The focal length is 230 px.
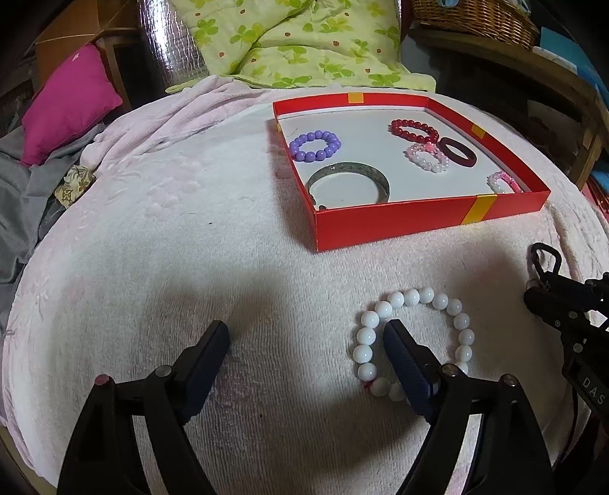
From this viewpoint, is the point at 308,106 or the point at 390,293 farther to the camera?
the point at 308,106

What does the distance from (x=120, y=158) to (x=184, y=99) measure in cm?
19.0

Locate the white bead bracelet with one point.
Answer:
(414, 335)

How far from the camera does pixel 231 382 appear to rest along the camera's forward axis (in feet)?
0.331

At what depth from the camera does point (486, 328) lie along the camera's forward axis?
10.1 centimetres

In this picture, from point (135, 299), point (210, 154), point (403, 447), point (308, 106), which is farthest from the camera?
point (308, 106)

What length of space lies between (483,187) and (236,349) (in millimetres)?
246

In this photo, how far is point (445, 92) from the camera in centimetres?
71.9

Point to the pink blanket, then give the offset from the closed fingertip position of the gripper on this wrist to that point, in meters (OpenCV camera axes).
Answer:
[160, 213], offset (-0.138, -0.081, 0.059)

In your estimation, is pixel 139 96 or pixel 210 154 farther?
pixel 139 96

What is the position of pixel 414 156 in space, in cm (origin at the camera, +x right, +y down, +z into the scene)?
(10.5, -10.0, 19.0)

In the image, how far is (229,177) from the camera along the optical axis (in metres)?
0.212

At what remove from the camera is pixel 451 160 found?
194 millimetres

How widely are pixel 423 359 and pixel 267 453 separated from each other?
80 mm

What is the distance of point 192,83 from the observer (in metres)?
0.454

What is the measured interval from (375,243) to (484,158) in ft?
0.725

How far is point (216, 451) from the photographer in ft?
0.257

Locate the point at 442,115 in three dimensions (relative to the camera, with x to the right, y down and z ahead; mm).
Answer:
(218, -230, 268)

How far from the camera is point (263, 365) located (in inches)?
4.17
